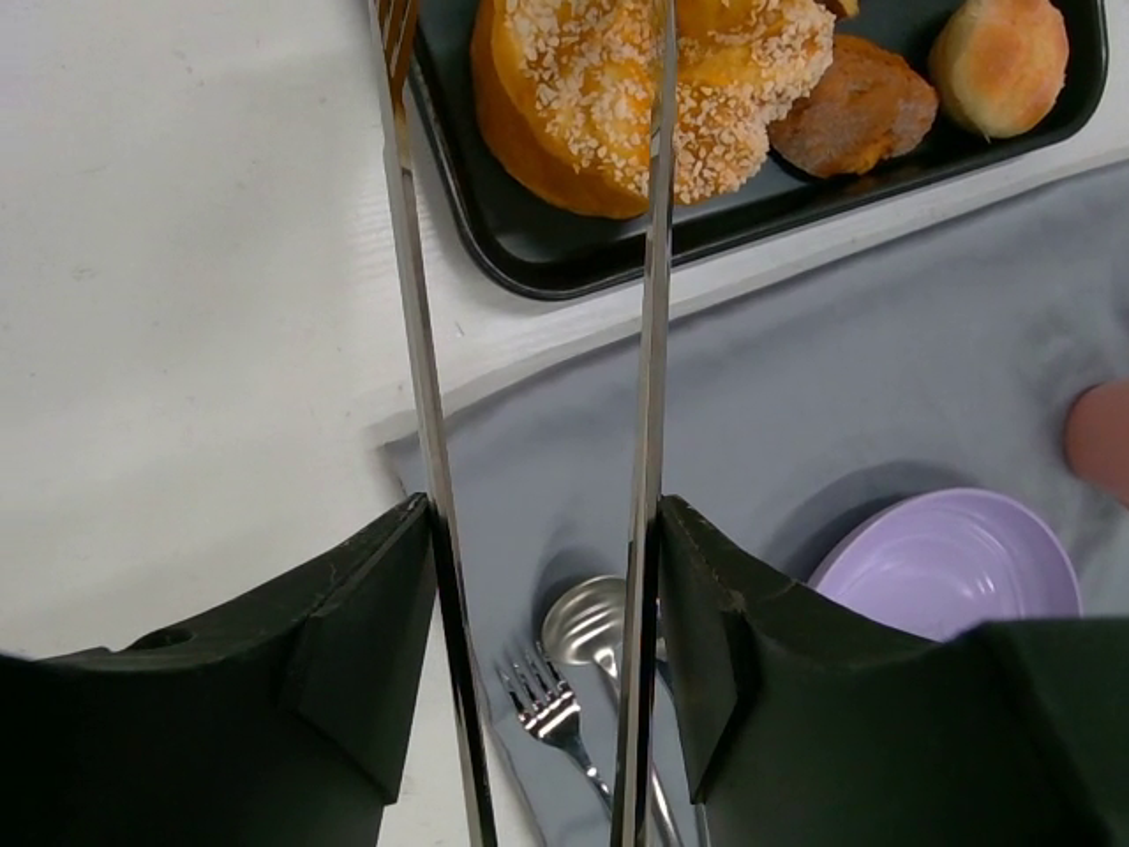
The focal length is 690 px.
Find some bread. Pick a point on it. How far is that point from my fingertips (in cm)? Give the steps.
Where the fingertips would meet: at (542, 508), depth: about 14.9 cm
Bread: at (1001, 52), depth: about 30.6 cm
Forward = object depth - fingertip depth = 30.6 - 14.9 = 15.7 cm
Right of the fingertips: about 19.9 cm
Down from the fingertips: about -18.7 cm
Straight-line distance = sqrt(forward^2 + right^2 + down^2) = sqrt(15.7^2 + 19.9^2 + (-18.7)^2) = 31.5 cm
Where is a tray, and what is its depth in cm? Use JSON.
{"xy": [542, 251], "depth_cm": 28.8}
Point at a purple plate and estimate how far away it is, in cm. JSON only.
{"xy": [949, 560], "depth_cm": 36.7}
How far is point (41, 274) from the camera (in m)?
0.235
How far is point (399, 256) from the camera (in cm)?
26.7
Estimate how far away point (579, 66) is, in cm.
20.4
